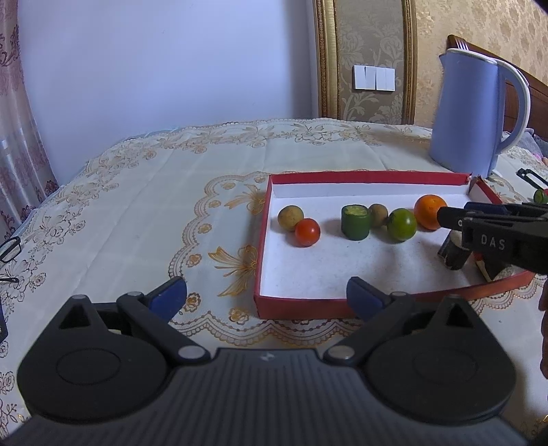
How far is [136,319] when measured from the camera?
0.074 m

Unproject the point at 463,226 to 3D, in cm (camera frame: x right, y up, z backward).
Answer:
(13.4, -0.7, -13.6)

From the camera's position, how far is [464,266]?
0.681ft

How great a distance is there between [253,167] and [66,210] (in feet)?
1.181

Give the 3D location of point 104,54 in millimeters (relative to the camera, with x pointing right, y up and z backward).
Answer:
(-610, 609, -667)

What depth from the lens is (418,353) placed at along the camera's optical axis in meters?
0.050

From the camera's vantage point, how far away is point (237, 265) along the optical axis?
0.802 ft

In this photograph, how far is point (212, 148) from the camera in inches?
19.86

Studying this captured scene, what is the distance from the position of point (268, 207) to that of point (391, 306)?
202 mm

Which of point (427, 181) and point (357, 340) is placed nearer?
point (357, 340)

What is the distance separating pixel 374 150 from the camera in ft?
1.460

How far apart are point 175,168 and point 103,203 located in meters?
0.149

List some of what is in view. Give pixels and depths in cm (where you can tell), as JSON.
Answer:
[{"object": "brown longan", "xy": [290, 217], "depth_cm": 26.4}, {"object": "orange", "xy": [429, 210], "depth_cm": 24.5}, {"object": "red tomato", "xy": [307, 232], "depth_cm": 24.9}, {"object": "blue electric kettle", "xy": [469, 113], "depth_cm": 30.6}, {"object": "red-walled box", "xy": [343, 305]}, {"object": "embroidered tablecloth", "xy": [137, 206], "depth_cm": 35.3}]

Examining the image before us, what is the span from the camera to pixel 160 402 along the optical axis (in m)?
0.040

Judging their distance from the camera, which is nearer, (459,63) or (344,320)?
(344,320)

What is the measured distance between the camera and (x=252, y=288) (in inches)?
8.73

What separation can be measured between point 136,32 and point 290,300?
0.993 metres

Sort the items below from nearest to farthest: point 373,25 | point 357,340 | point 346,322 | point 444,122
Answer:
1. point 357,340
2. point 346,322
3. point 444,122
4. point 373,25
